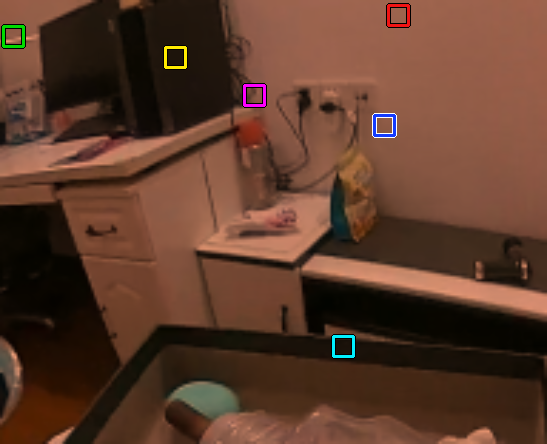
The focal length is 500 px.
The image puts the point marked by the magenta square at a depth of 149 cm.
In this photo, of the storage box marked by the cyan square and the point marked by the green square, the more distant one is the point marked by the green square.
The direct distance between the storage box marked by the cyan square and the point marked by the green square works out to 230 cm.
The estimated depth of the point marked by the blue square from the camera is 132 cm.
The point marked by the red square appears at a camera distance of 119 cm.
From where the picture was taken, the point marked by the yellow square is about 126 cm away.
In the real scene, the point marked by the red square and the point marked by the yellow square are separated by 56 cm, point to point.
